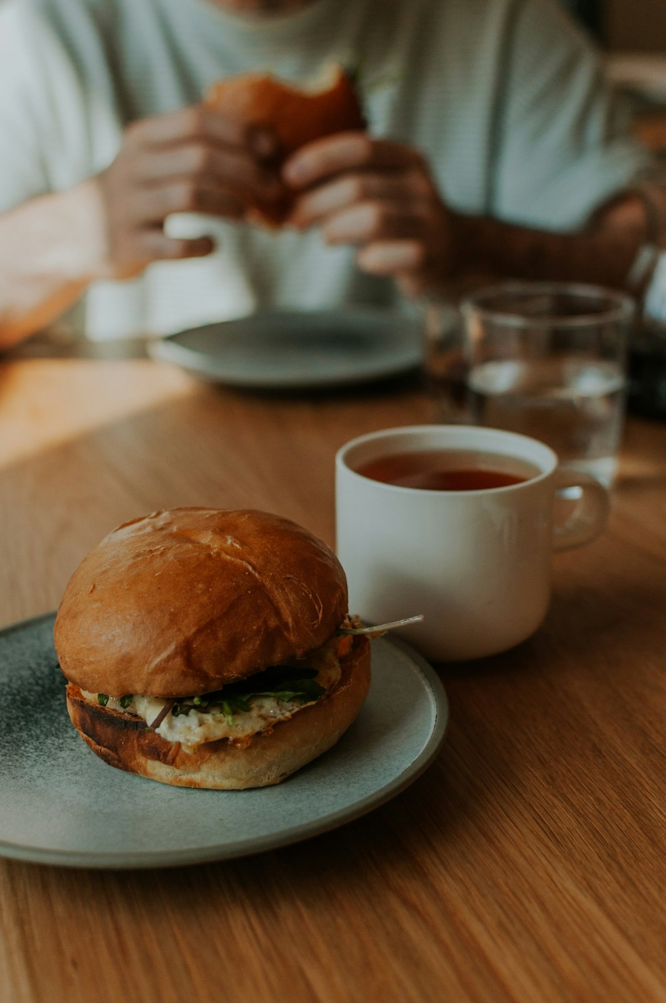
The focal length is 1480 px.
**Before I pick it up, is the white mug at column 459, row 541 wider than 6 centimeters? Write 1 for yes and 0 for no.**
1

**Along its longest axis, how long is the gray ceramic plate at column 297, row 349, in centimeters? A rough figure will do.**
Best guess, 19 centimeters.

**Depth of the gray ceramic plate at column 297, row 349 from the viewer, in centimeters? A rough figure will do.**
Depth: 104 centimeters.

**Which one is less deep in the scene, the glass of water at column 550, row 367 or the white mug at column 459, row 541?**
It looks like the white mug is nearer.

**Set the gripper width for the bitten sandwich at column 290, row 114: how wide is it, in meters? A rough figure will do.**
It's about 0.11 meters across.

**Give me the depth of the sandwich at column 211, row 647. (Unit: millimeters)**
I'd estimate 524 millimeters.

